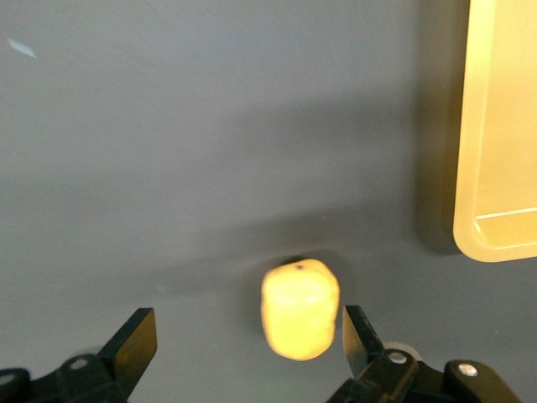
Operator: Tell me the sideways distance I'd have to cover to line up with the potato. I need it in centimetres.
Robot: right 3.1
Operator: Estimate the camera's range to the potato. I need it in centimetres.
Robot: 23.2
